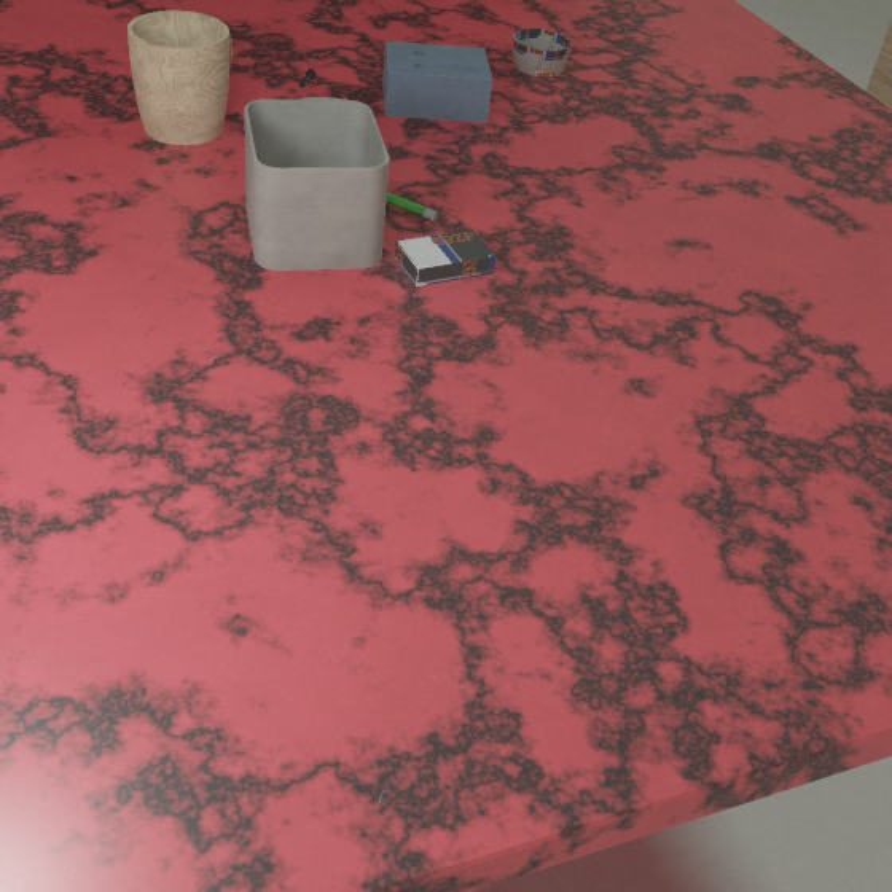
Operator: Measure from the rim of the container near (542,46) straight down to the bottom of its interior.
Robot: ~24 mm.
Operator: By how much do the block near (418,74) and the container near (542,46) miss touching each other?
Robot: ~71 mm.
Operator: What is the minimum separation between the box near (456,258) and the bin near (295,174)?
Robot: ~10 mm.
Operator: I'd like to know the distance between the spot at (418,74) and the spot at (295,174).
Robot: ~305 mm.
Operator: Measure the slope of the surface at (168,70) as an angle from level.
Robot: ~89°.
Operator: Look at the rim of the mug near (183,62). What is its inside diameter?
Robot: ~77 mm.
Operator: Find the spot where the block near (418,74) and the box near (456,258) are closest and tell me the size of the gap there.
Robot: ~236 mm.
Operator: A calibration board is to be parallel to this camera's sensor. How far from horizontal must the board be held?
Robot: ~50°.
